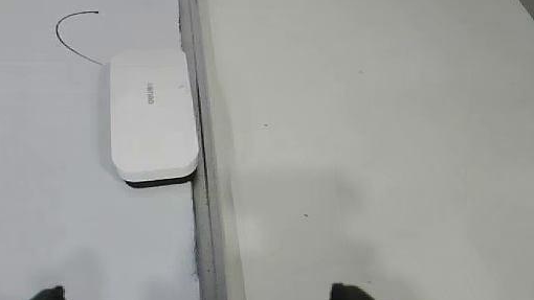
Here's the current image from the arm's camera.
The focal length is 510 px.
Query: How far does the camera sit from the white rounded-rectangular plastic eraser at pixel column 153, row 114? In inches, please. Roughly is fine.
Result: It's 16 inches away.
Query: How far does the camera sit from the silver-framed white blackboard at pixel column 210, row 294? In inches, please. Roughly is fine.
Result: It's 13 inches away.
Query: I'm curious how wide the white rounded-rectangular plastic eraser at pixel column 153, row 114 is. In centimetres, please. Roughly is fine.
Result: About 6 centimetres across.
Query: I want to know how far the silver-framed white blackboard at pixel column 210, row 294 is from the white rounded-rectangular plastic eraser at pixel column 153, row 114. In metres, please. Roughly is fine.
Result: Somewhere around 0.15 metres.
